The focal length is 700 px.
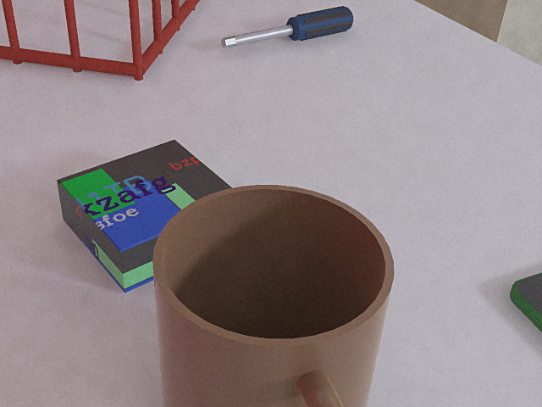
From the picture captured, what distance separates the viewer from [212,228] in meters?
0.276

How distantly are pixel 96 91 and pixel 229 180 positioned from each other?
0.495ft

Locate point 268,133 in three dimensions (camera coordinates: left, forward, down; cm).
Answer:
(0.2, 48.7, -4.9)

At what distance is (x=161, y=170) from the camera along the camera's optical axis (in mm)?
393

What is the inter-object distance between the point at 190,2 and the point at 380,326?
47.7 centimetres

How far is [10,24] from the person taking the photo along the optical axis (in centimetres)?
53.2

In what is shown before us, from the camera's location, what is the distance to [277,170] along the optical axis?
45.2cm

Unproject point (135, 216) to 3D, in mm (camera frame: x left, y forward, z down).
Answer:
(70, 359, 7)

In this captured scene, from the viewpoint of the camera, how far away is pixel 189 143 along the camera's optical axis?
0.471 meters

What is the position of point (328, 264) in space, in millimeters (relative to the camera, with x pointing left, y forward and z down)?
(-23, 286, 25)

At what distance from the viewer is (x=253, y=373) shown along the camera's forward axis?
0.716 feet

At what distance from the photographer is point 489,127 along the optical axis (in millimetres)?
508

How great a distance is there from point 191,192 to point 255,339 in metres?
0.177

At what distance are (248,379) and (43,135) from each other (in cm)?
30.8

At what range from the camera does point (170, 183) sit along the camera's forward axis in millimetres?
384

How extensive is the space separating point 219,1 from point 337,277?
1.506 ft

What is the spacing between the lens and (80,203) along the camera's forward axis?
0.366 metres

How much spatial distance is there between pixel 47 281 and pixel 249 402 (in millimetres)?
173
